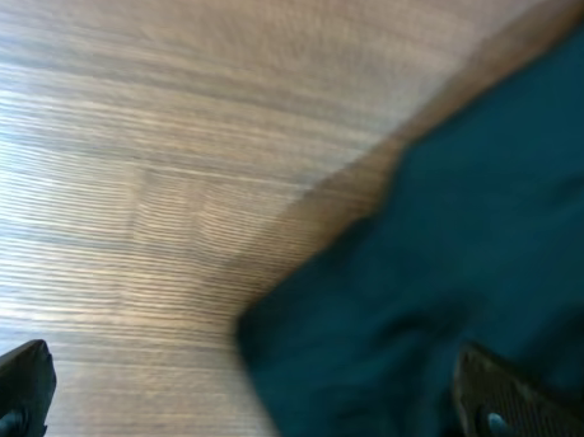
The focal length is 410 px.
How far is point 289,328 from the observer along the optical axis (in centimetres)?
26.6

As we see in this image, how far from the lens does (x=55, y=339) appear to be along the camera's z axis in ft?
0.738

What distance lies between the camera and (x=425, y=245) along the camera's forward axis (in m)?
0.295

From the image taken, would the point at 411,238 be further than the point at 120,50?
Yes

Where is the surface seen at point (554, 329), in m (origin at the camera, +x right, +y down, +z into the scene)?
(0.203, 0.087, 0.337)

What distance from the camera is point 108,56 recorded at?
222 millimetres

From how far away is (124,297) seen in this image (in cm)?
23.6

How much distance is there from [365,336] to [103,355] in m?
0.167

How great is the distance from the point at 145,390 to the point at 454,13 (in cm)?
32.4

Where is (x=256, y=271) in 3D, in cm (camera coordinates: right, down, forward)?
(-2.3, 3.4, 26.2)

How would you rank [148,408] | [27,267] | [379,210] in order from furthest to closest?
[379,210] → [148,408] → [27,267]

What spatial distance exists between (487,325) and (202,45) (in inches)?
10.98

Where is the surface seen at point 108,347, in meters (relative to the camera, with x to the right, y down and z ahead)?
(-0.108, 0.076, 0.235)

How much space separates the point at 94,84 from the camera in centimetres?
22.1

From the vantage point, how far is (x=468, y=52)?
302 mm

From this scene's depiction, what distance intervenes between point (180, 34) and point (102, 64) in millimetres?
47

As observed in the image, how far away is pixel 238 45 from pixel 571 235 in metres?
0.289

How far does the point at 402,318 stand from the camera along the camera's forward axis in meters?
0.290

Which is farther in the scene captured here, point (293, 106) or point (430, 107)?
point (430, 107)

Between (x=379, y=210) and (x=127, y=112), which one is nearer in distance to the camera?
(x=127, y=112)

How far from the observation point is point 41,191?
21.6 cm

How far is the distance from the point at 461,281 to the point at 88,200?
255mm

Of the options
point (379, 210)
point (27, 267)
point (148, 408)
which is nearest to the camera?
point (27, 267)
